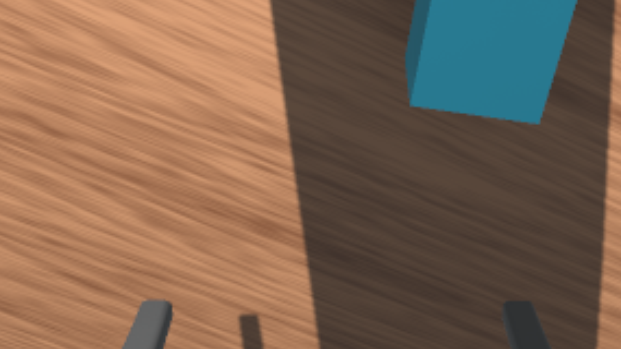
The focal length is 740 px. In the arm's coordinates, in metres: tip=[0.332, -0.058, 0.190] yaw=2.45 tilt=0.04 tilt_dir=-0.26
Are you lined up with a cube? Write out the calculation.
Cube: at (486, 31)
Spot straight below the gripper: (348, 133)
Gap right in the picture ≈ 0.037 m
Gap up in the picture ≈ 0.050 m
Picture right, in the arm's axes = (cos(yaw), sin(yaw)) = (cos(2.45), sin(2.45)) = (-0.770, 0.638)
Picture up, in the arm's axes = (-sin(yaw), cos(yaw)) = (-0.638, -0.770)
Move = gap right × picture right + gap up × picture up = 0.037 × (-0.770, 0.638) + 0.050 × (-0.638, -0.770) = (-0.060, -0.015) m
Goal = tip + move = (0.332, -0.058) + (-0.060, -0.015) = (0.272, -0.073) m
Length of the move = √((-0.060)² + (-0.015)²) = 0.062 m
Lined up (within 0.02 m)? 0.062 ≥ 0.02, so no
